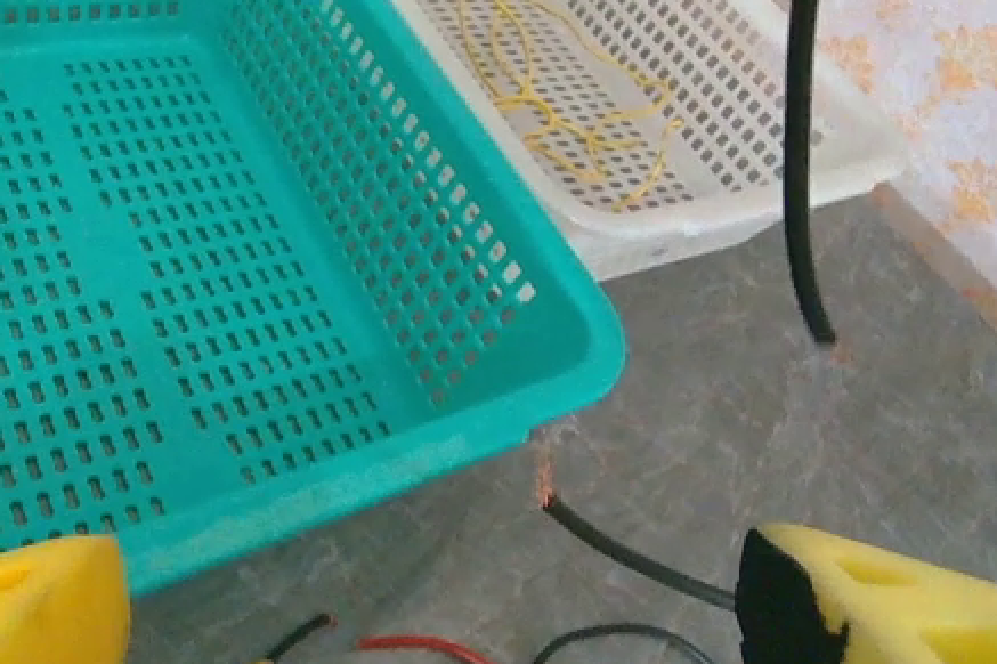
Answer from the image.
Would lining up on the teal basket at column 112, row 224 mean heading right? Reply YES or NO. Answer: NO
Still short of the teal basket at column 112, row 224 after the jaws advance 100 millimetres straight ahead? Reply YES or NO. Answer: YES
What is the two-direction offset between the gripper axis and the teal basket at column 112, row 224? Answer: left: 144 millimetres, down: 96 millimetres
